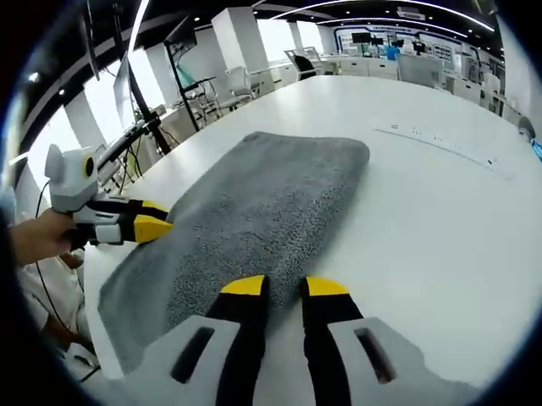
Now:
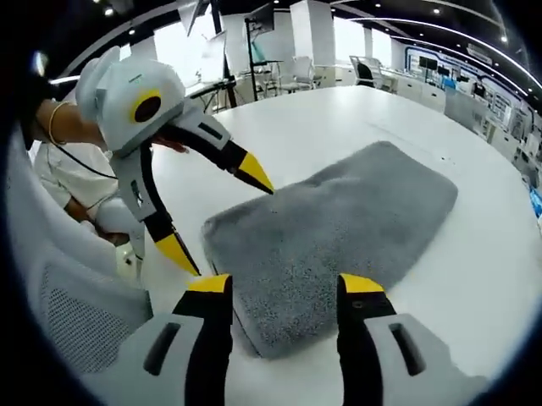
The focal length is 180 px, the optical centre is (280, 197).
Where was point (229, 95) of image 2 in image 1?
[157, 138]
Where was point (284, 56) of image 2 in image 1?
[216, 71]
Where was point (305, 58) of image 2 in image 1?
[238, 69]
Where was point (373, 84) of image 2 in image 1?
[316, 73]
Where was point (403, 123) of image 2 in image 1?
[411, 116]
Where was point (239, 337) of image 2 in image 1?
out of view
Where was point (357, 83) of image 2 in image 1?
[300, 77]
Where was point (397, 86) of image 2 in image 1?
[341, 68]
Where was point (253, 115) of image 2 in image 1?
[183, 170]
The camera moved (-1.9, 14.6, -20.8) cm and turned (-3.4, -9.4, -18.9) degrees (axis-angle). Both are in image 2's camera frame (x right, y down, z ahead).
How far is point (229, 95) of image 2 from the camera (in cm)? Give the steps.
Match in image 1: (157, 138)
Lens distortion: too large to triangulate
Estimated depth ≈ 80.0 cm
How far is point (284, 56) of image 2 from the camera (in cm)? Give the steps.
Match in image 1: (216, 71)
Lens distortion: too large to triangulate
Estimated depth ≈ 374.7 cm
